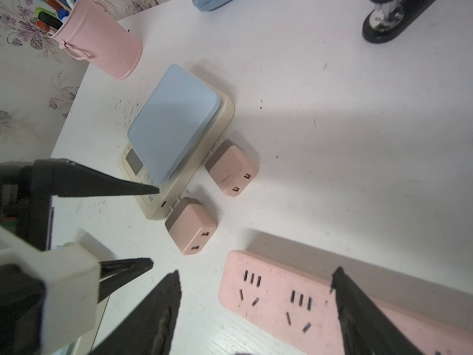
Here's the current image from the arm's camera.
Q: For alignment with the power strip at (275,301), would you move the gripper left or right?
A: I'd say right.
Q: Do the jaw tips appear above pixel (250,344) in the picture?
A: Yes.
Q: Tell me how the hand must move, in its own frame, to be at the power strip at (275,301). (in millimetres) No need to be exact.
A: Shift 16 mm right, 74 mm down and 40 mm forward.
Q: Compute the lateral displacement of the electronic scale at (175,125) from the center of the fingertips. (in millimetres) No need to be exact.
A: Something like 101 mm left.
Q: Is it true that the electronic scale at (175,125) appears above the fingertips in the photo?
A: Yes.
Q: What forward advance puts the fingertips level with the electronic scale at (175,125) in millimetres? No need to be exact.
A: Something like 198 mm.
